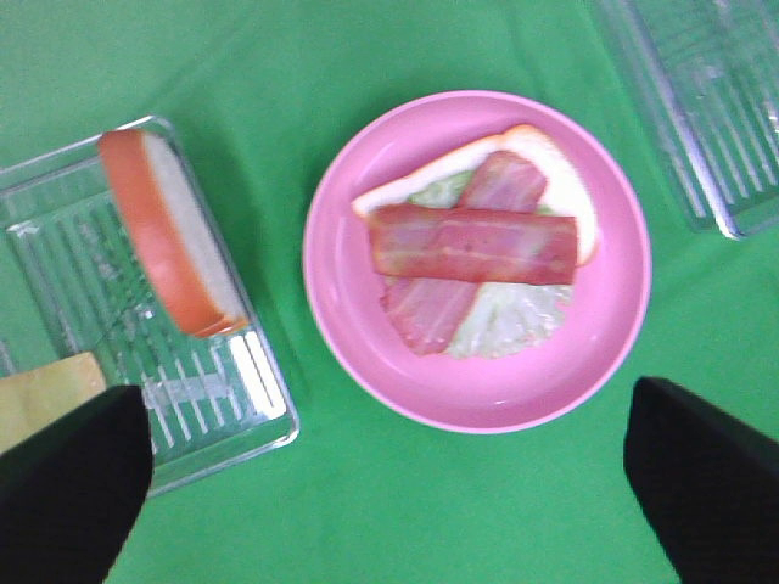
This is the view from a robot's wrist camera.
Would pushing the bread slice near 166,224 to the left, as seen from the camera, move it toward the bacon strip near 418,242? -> no
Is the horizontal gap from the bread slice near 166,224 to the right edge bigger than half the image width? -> yes
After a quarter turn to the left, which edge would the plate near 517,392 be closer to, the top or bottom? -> top
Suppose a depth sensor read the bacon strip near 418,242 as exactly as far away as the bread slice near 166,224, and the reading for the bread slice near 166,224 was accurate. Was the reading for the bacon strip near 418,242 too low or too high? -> too low
